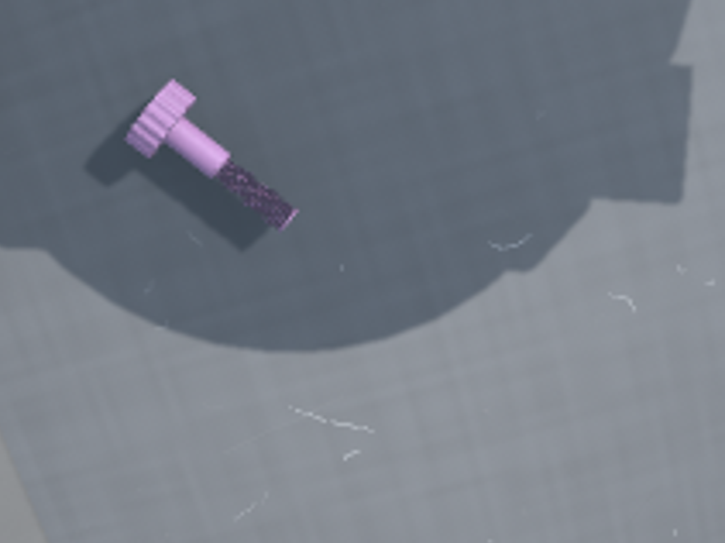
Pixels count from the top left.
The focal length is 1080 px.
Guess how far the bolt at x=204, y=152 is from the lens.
19.5 cm.

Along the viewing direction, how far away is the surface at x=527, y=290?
21.2 cm.

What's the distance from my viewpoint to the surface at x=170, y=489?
22.4 cm.

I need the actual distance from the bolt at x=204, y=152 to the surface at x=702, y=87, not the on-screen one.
9.7 cm.

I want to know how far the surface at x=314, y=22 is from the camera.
19.8 cm.

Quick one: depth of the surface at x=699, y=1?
19.7 cm.

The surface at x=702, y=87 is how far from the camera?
20.1 cm.

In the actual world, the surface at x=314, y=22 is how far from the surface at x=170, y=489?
10.2 cm.

